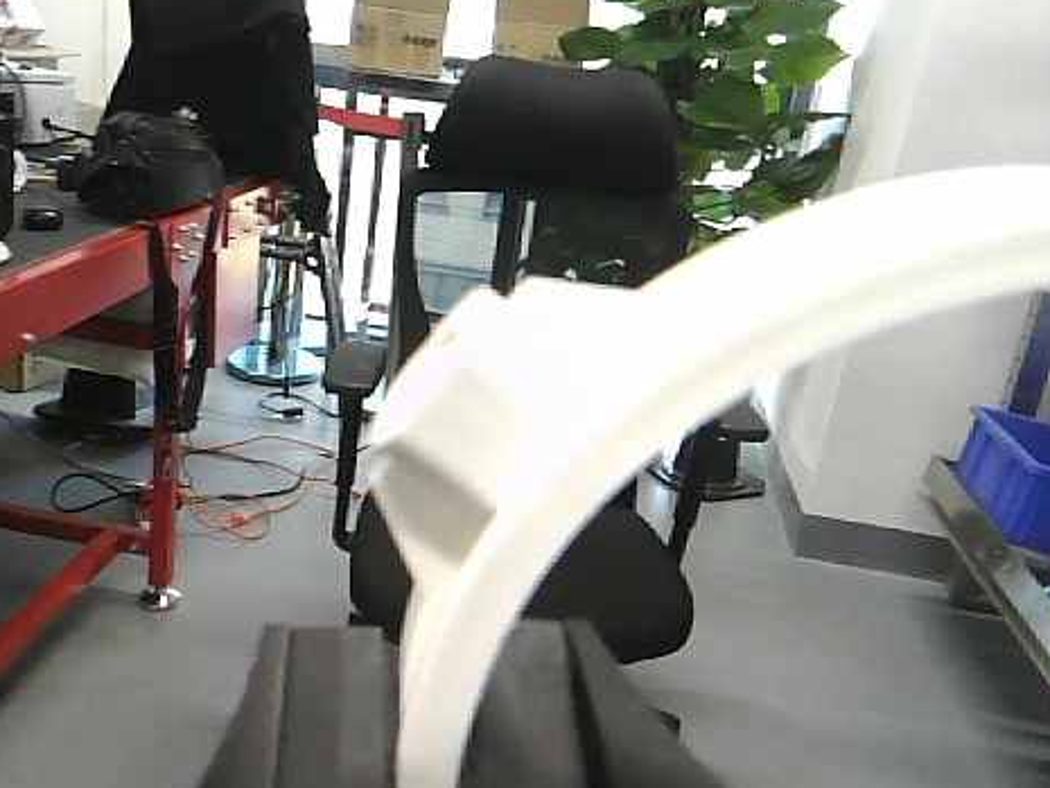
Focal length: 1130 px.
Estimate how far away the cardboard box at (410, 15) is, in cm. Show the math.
Real span ~ 24.0 cm
Edge pixels: (354, 9), (446, 19)
Span in pixels = sqrt((446 - 354)**2 + (19 - 9)**2) = 93 px
Distance from the camera = focal length * real span / span in pixels = 1130 * 24.0 / 93 = 291.6 cm
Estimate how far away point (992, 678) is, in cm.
222.8
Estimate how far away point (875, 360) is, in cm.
243.7
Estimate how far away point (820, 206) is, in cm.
10.1
